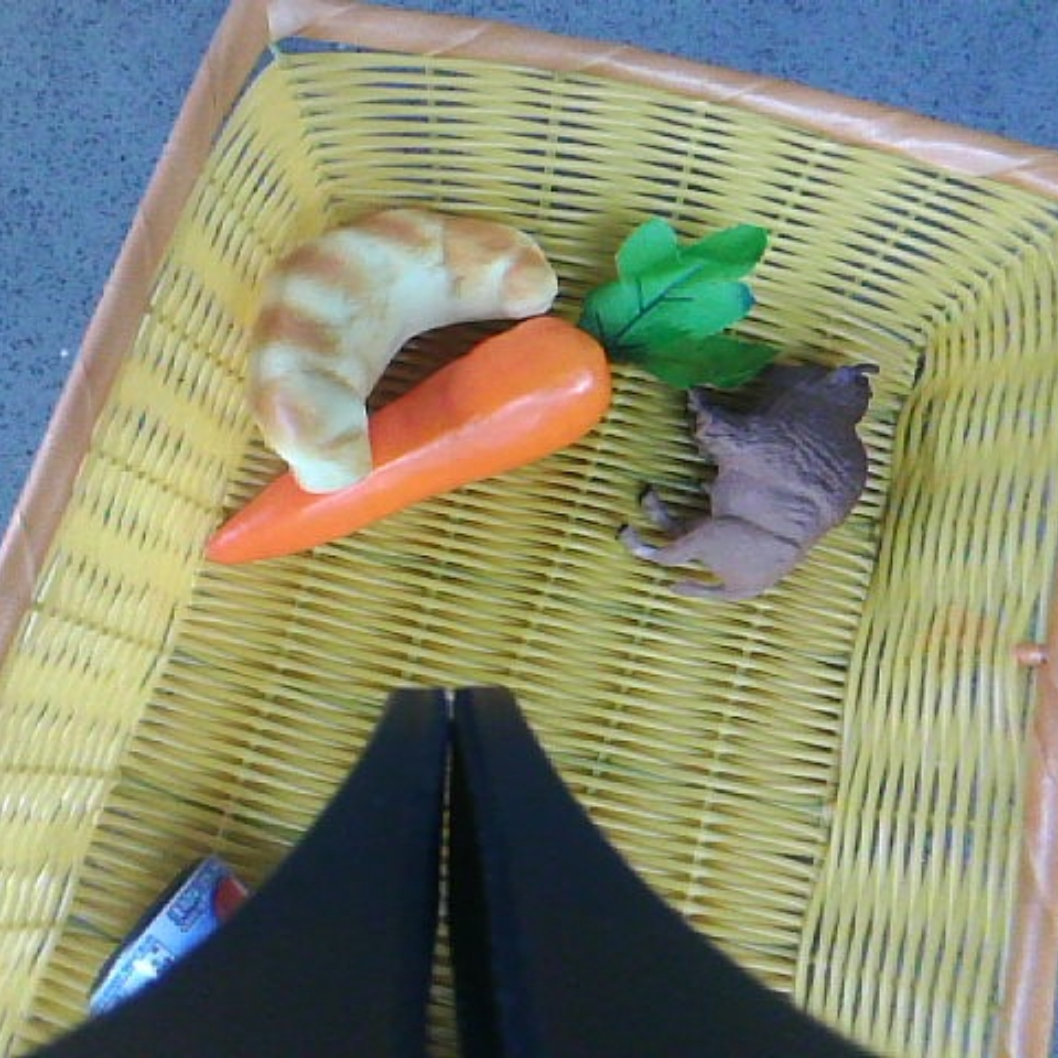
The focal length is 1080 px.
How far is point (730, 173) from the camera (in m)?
0.351
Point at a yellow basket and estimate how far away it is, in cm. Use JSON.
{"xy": [836, 761], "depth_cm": 34.3}
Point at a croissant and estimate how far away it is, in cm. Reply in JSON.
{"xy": [400, 274], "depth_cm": 34.1}
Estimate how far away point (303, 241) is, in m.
0.371
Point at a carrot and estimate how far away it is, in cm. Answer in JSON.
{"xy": [532, 386], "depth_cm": 33.5}
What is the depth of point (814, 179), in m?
0.347
